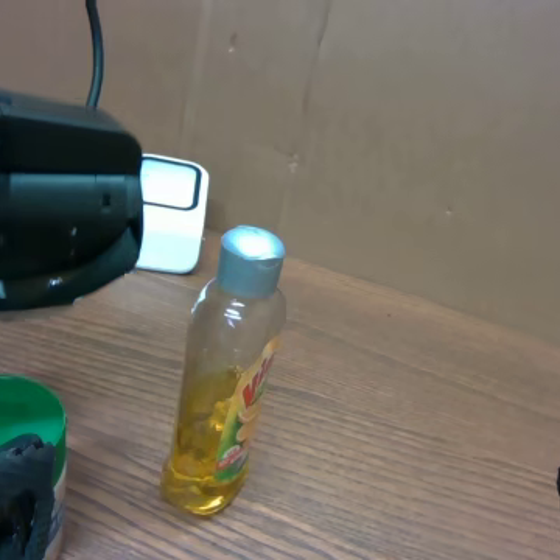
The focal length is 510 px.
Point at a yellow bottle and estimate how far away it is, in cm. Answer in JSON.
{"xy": [238, 310], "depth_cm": 24.0}
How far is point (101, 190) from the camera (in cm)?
19.7
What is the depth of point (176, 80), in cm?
60.6
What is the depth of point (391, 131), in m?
0.57
